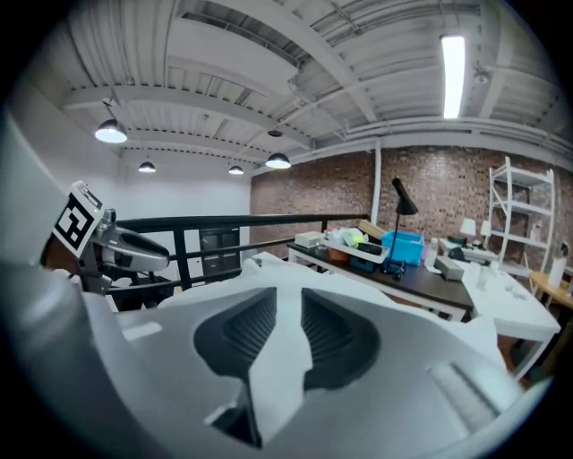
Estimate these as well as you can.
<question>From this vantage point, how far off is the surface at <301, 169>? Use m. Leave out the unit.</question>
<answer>3.977</answer>
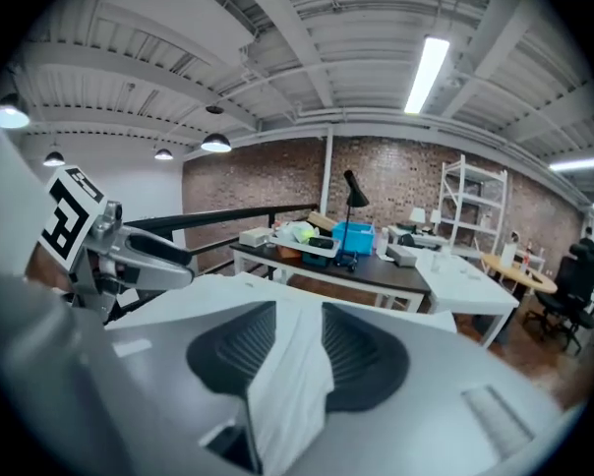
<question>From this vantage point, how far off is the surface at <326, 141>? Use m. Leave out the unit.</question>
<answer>2.585</answer>
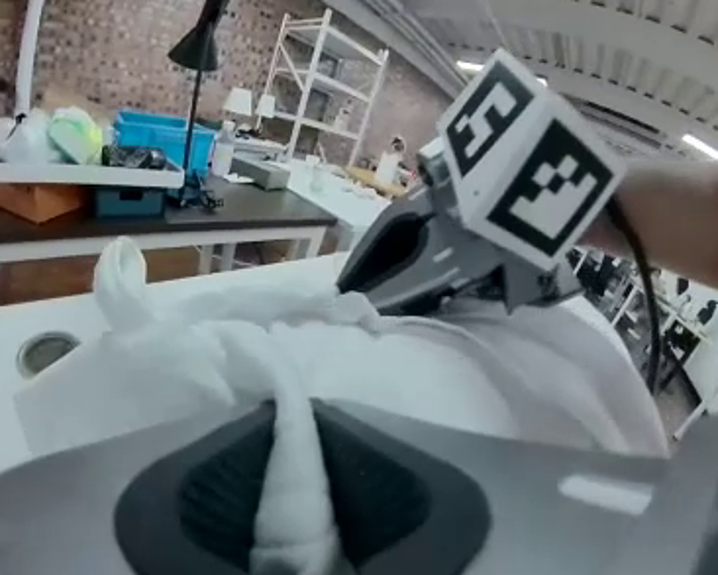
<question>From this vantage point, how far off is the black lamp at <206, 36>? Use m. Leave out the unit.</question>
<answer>0.457</answer>
